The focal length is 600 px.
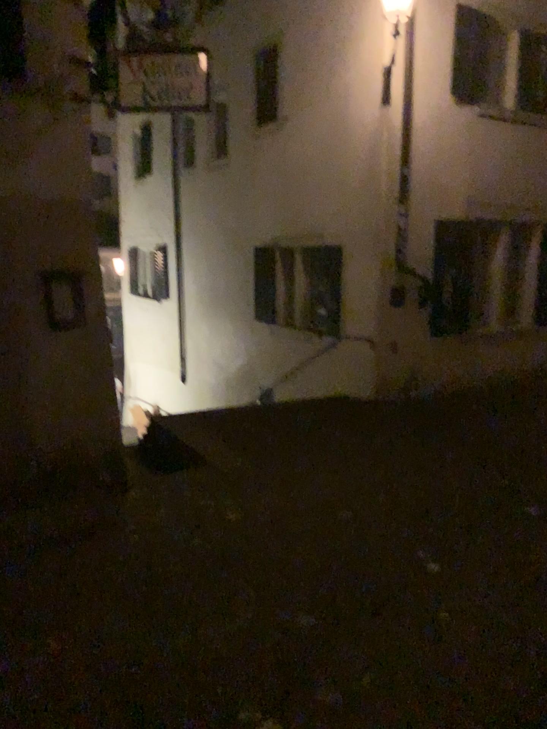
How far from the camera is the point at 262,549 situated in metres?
4.03

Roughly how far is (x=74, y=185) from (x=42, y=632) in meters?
3.10

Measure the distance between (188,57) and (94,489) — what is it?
344 cm

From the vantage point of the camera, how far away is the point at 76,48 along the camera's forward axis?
4375mm

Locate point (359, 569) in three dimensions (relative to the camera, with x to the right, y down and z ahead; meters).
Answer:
(0.55, 1.35, 3.83)

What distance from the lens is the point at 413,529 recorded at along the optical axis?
14.9ft

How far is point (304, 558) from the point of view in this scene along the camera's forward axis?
12.9 ft

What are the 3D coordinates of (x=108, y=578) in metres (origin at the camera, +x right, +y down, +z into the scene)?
(-0.93, 1.26, 3.44)

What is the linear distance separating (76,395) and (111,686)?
2508mm

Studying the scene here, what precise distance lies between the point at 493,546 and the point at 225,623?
7.08 feet

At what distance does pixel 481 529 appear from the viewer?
459cm

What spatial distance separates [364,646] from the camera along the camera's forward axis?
298 cm

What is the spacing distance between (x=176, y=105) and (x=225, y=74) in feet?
1.53

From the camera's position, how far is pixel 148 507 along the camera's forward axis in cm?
469

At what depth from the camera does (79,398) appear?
15.2ft

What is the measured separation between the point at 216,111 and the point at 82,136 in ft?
3.37

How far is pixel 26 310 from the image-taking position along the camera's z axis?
13.8 feet

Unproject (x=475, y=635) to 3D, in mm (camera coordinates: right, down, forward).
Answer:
(1048, 1435, 3113)
